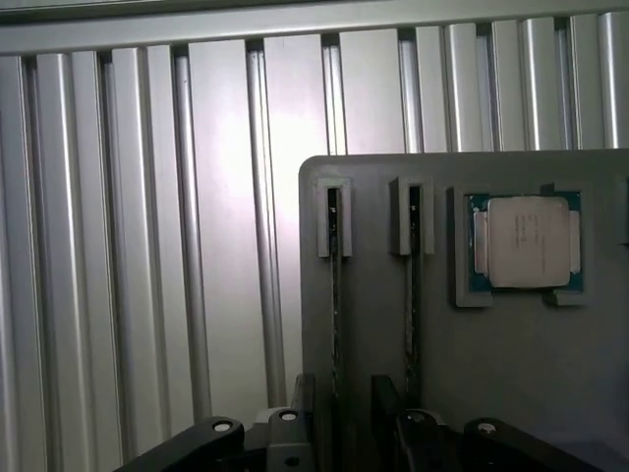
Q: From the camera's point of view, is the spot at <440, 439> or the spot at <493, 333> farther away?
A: The spot at <493, 333>.
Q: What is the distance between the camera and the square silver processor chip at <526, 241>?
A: 7.0 inches.
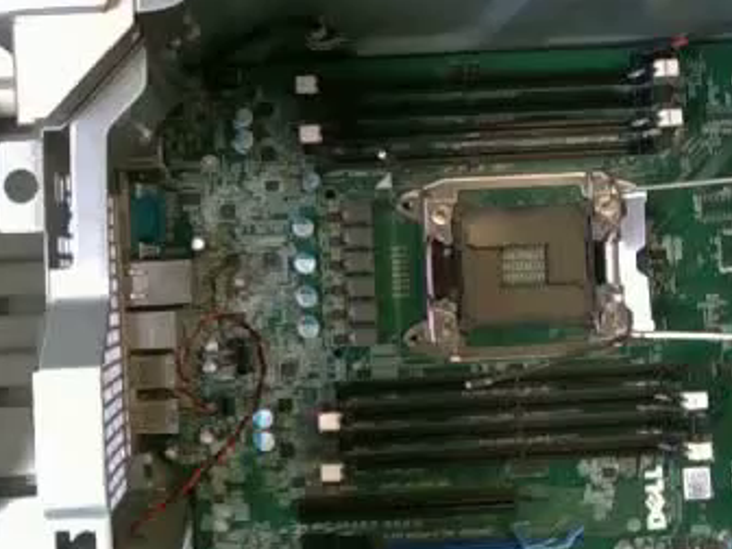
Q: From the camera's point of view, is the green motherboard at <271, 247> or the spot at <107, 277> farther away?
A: The green motherboard at <271, 247>.
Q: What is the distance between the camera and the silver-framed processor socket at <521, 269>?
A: 14.6 inches.
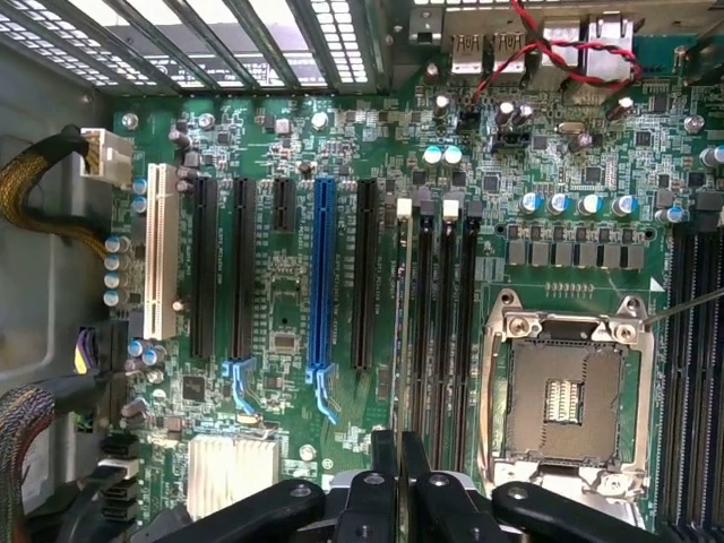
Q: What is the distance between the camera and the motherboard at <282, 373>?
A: 8.9 inches.
